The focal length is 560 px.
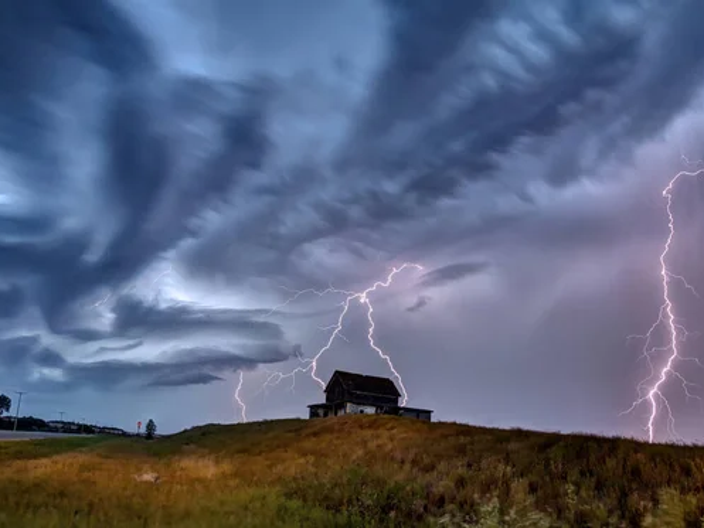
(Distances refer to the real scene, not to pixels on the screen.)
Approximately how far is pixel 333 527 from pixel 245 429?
5086 centimetres

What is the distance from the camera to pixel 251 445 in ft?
126

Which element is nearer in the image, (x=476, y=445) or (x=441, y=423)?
(x=476, y=445)

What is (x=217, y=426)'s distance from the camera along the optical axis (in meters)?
77.6

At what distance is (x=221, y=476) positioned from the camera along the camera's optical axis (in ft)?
63.4

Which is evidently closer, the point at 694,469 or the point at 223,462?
the point at 694,469

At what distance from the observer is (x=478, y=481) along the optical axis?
13.9 m

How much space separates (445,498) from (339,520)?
294cm

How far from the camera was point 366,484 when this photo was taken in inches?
612

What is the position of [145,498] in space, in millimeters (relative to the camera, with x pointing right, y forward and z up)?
(-4692, 12784, -5376)

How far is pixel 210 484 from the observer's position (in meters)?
16.4

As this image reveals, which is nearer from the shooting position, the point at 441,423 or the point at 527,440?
the point at 527,440

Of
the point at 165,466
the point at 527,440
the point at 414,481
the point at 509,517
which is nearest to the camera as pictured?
the point at 509,517

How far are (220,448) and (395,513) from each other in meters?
30.3

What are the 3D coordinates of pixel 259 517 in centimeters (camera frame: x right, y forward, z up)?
(-179, 1092, -496)

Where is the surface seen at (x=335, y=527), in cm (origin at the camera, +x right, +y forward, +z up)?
(-33, 1086, -513)

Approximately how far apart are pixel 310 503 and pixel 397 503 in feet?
6.85

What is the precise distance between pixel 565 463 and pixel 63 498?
487 inches

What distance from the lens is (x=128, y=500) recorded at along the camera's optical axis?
12459mm

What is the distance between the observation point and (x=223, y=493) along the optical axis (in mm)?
14348

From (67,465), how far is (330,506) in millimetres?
13200

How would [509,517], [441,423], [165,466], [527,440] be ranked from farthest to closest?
[441,423]
[165,466]
[527,440]
[509,517]

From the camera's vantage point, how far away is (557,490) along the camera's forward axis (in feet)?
40.4
